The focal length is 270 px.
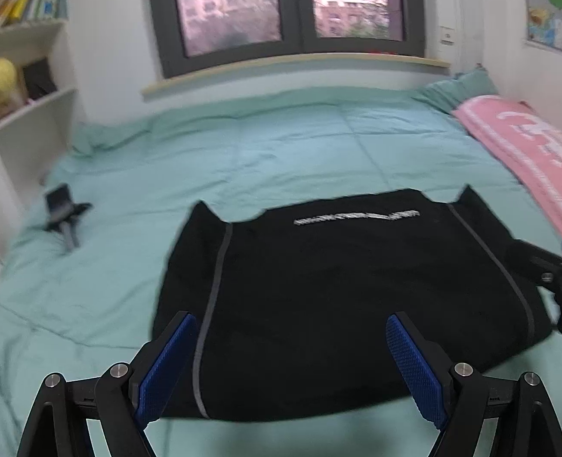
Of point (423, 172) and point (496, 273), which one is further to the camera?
point (423, 172)

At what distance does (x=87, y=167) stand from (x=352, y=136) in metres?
1.07

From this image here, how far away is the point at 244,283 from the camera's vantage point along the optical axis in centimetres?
30.8

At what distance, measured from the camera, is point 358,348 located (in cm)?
23.3

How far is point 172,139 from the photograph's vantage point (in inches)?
37.12

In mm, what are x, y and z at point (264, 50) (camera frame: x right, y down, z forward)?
(-83, -799, 1000)

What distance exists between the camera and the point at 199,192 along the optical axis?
63.8 cm

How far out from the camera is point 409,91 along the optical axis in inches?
38.26

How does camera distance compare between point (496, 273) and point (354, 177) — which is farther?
point (354, 177)

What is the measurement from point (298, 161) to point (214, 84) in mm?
616

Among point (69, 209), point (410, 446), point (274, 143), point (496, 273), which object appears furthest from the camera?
point (274, 143)

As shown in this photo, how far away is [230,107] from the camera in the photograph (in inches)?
39.17

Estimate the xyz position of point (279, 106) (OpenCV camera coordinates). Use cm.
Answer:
(-1.2, -48.8, 98.7)

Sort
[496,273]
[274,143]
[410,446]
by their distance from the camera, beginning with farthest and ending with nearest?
1. [274,143]
2. [496,273]
3. [410,446]

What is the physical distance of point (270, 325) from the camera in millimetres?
258

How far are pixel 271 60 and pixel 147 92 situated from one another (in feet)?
1.82

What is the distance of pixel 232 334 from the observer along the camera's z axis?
0.25 meters

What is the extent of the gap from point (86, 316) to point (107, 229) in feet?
0.88

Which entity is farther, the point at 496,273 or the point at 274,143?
the point at 274,143

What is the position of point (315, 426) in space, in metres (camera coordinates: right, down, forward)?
(0.034, 0.210, 0.223)

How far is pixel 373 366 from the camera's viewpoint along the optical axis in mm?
221

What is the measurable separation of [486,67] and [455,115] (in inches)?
14.15

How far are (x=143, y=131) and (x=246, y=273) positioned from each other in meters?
0.99
